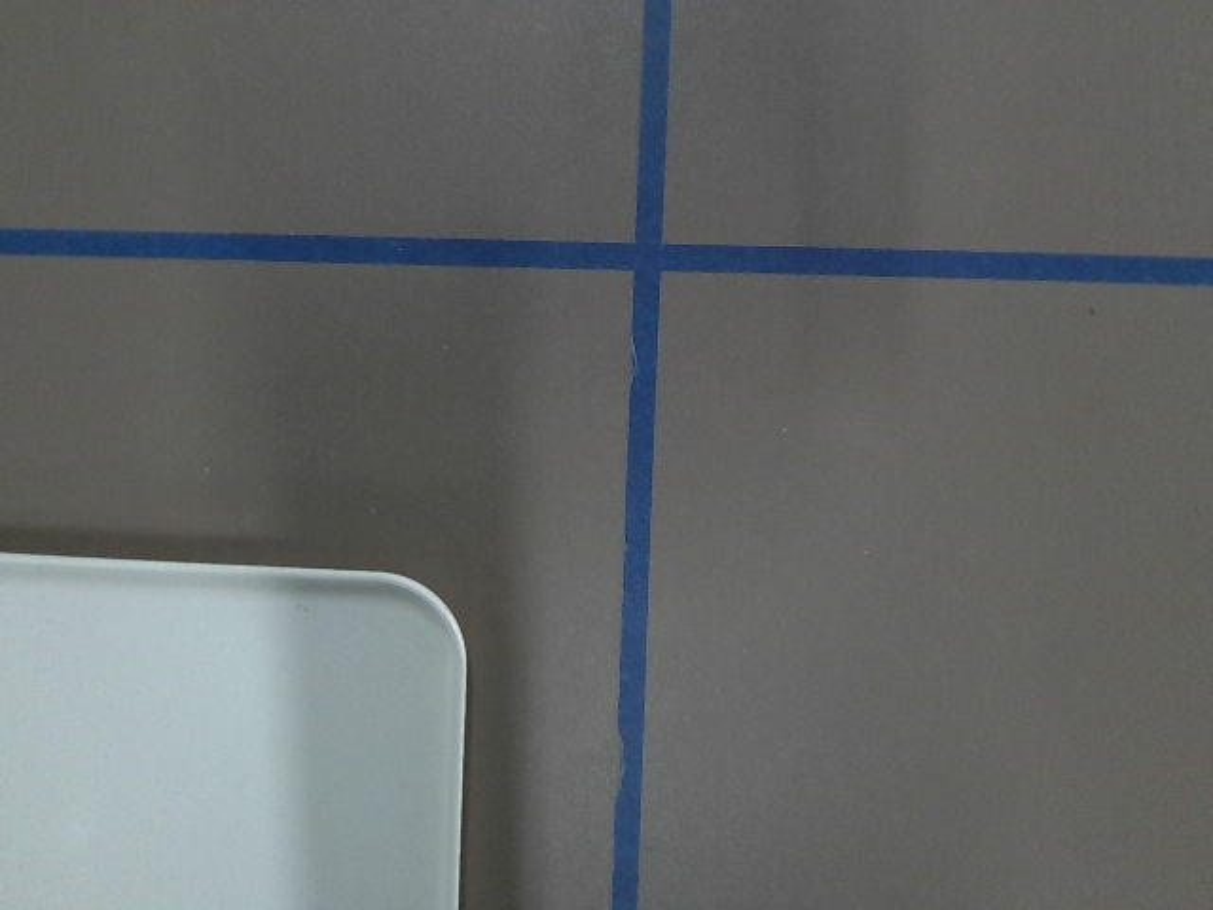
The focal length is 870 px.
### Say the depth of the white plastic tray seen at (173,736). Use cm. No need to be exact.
34 cm

